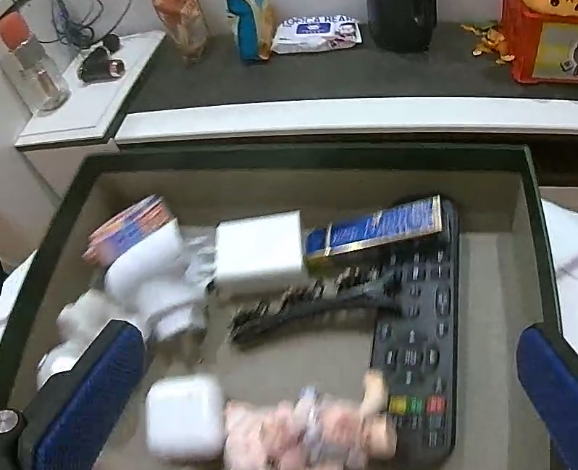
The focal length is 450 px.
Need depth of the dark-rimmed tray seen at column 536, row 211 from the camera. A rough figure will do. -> 0.20 m
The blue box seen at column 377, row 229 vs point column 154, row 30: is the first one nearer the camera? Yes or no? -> Yes
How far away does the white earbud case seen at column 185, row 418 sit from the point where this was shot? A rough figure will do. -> 0.21 m
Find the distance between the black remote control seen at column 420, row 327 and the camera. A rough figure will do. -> 0.21 m
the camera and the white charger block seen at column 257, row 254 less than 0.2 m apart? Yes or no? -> No
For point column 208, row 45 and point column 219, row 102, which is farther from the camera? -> Point column 208, row 45
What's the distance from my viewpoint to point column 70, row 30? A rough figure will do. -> 1.04 m
